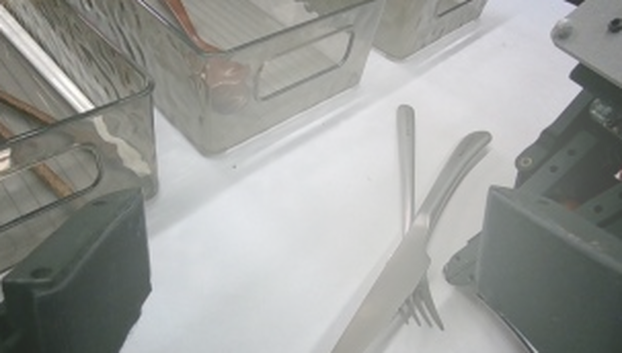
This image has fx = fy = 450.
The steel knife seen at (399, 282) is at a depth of 22.6 cm.
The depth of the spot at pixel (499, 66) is 41.2 cm.
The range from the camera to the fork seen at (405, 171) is 29.7 cm.
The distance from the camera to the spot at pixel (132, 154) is 21.6 cm.
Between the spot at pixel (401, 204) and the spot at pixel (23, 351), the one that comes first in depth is the spot at pixel (23, 351).
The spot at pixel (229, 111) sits 26.0 cm from the camera.
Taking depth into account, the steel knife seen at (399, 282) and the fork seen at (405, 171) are 9.2 cm apart.
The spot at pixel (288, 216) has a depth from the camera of 26.0 cm.
